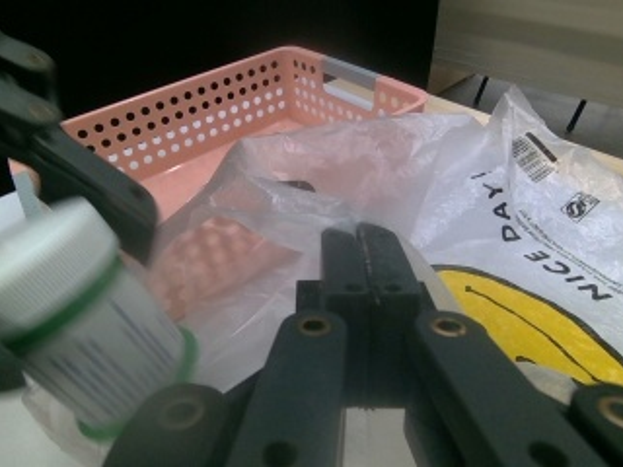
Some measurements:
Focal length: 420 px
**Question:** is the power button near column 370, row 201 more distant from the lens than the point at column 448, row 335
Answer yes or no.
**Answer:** I don't see any power button in this image.

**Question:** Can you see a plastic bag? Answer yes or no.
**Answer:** yes

